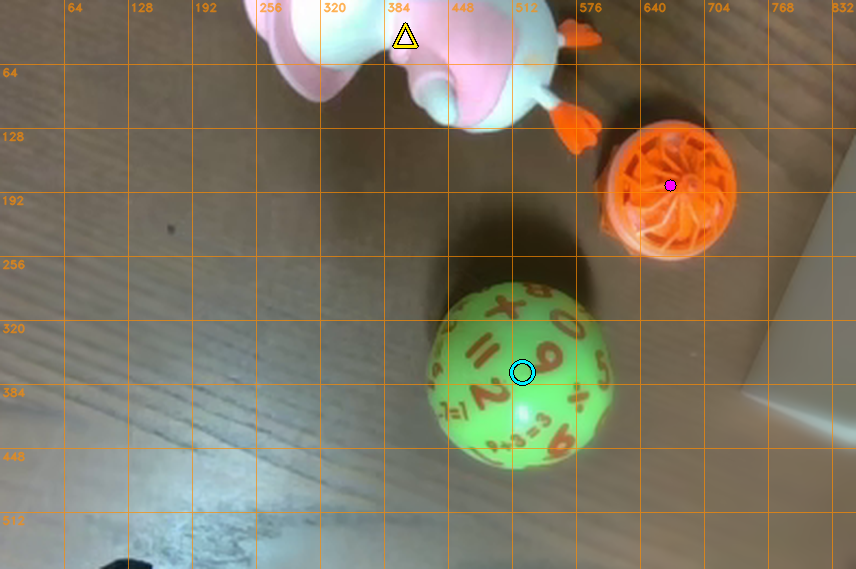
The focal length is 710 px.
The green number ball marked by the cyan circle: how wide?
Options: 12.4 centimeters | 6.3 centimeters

6.3 centimeters

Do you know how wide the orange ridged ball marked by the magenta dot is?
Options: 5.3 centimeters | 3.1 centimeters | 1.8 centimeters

5.3 centimeters

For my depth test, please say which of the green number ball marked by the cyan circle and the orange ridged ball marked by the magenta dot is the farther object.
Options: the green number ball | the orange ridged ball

the orange ridged ball

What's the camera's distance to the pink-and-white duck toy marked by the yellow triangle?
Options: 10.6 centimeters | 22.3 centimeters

22.3 centimeters

